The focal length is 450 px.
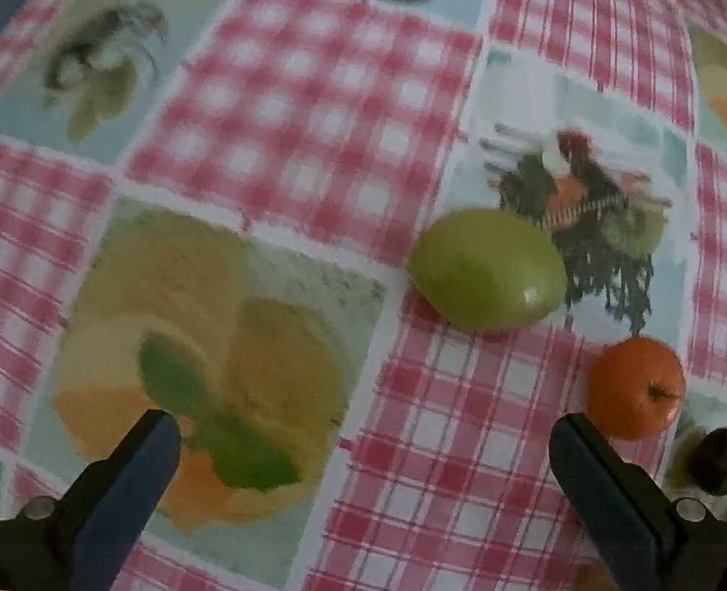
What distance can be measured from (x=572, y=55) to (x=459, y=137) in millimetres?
89

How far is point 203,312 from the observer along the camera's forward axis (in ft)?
0.500

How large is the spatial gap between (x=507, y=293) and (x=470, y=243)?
1.9 cm

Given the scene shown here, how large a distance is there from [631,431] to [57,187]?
249 millimetres

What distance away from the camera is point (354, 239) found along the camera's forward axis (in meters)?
0.161

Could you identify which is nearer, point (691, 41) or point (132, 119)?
point (132, 119)

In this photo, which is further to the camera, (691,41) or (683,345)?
(691,41)

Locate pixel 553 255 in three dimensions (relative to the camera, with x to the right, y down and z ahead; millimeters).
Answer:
(61, -13, 134)

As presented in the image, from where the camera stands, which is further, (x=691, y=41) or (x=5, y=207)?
(x=691, y=41)

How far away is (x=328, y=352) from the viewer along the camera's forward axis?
151 mm

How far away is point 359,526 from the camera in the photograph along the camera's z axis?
138 mm

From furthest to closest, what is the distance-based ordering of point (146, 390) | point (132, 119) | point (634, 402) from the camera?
point (132, 119), point (146, 390), point (634, 402)

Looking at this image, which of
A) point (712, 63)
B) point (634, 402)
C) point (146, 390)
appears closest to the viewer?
point (634, 402)

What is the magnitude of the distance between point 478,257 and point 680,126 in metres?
0.166

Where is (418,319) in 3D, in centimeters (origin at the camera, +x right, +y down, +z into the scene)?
(1.9, 0.8, 15.5)

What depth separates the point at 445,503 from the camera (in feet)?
0.463

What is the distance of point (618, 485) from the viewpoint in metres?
0.073

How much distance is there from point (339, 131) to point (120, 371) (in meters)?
0.126

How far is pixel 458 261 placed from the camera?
4.98 inches

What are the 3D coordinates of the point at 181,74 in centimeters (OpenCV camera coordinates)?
(-8.4, -10.1, 17.5)

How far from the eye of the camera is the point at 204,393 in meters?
0.146

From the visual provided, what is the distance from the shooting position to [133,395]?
14.4 centimetres

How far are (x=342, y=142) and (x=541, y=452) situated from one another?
0.461 feet
